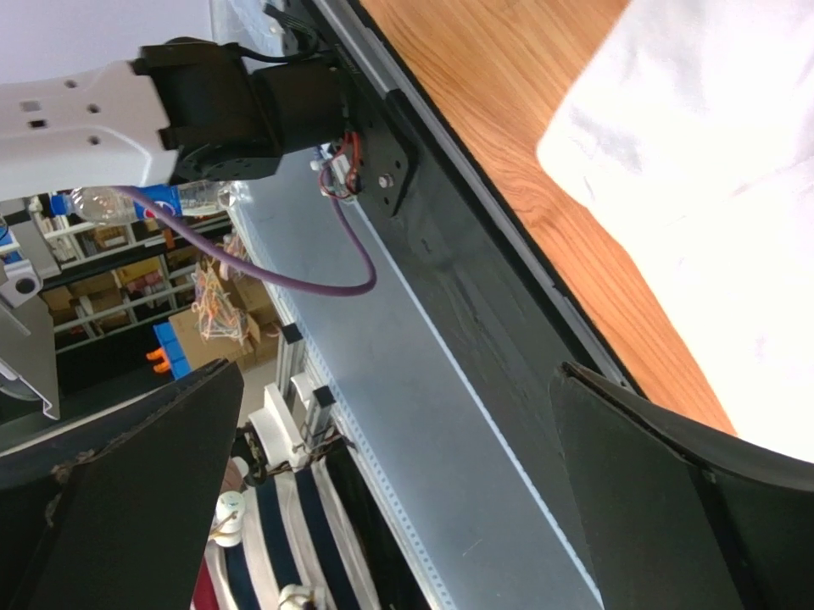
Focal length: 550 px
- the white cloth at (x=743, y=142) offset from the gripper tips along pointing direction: 3 in.
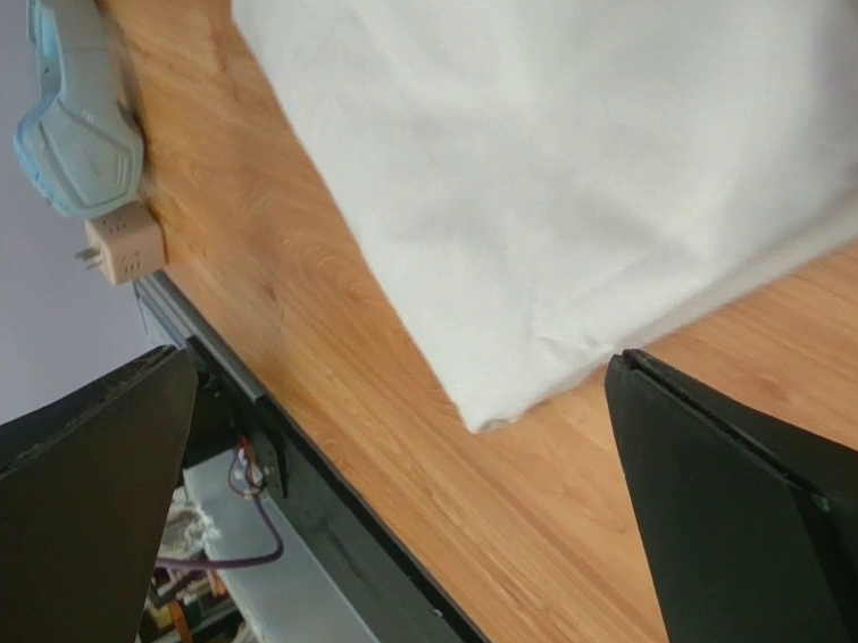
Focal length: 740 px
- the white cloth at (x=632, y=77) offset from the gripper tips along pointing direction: 3 in.
